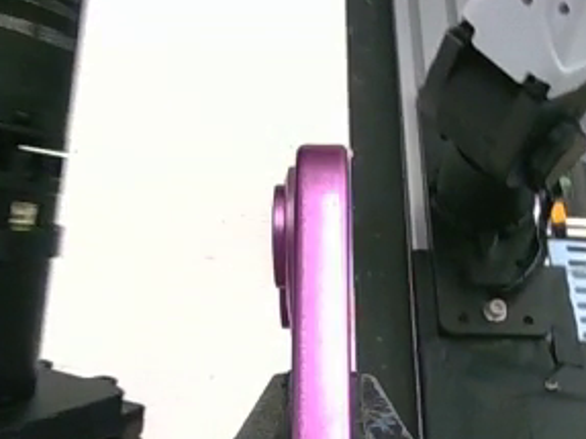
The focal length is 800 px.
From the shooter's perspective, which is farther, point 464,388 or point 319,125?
point 319,125

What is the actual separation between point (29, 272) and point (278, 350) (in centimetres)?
31.1

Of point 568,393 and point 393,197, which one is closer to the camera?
point 568,393

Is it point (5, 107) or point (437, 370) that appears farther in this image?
point (437, 370)

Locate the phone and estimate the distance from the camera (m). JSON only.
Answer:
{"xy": [323, 350], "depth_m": 0.110}

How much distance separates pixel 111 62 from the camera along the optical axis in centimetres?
58.4

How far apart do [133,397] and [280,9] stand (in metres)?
0.324

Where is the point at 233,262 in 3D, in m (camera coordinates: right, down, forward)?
(-0.036, 0.027, 0.498)

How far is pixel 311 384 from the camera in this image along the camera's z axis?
0.107 metres

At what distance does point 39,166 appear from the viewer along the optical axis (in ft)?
0.535

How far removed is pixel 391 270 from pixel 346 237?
38.9cm

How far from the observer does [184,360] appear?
45.9cm

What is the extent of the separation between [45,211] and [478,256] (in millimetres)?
370

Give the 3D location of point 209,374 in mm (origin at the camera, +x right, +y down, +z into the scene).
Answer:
(-48, 89, 455)

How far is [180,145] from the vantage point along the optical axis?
0.547 meters

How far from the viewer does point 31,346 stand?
17.0cm

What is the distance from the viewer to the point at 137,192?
52.3cm

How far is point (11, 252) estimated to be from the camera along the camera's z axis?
6.23 inches
